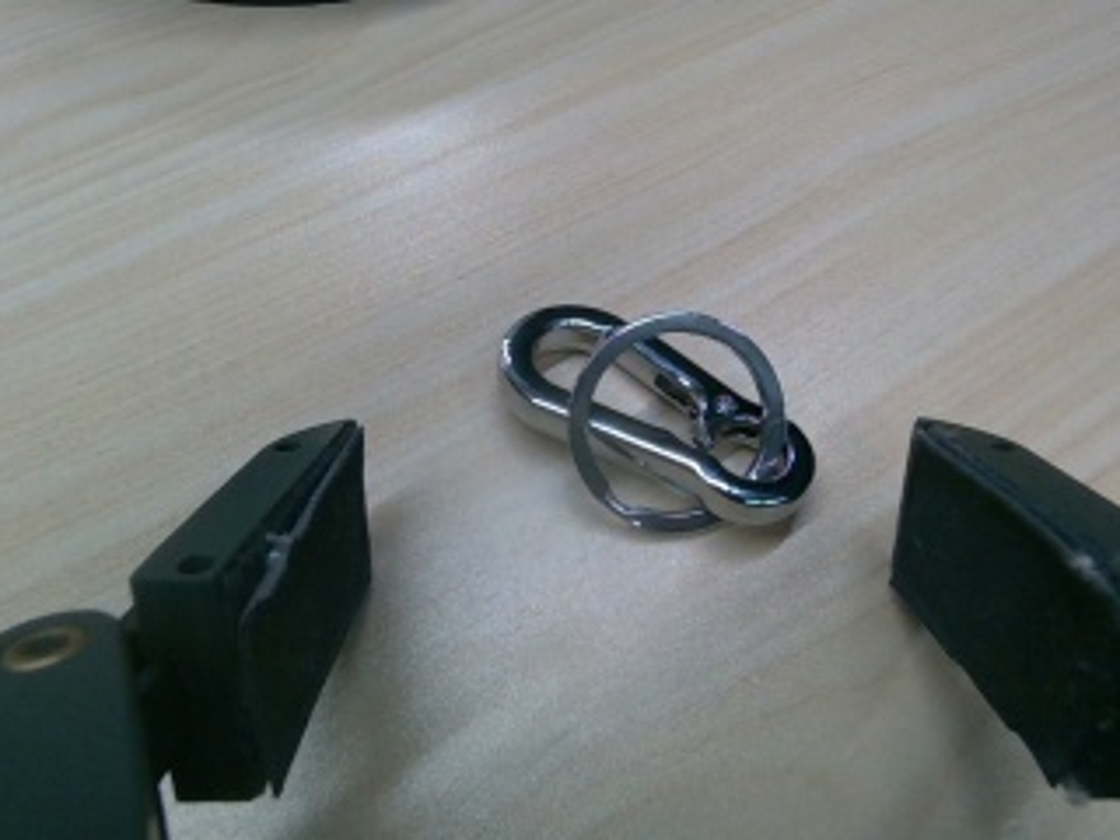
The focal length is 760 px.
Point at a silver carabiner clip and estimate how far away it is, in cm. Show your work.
Pixel: (757, 498)
Opposite edges: (515, 412), (795, 428)
Apparent size = sqrt((795 - 515)^2 + (428 - 412)^2) = 280 px
Actual size: about 4.1 cm
Distance = focal length * actual size / apparent size = 760 * 4.1 / 280 = 11.1 cm
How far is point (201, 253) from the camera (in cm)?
13.4
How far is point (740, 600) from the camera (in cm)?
10.6
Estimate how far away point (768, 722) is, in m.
0.10
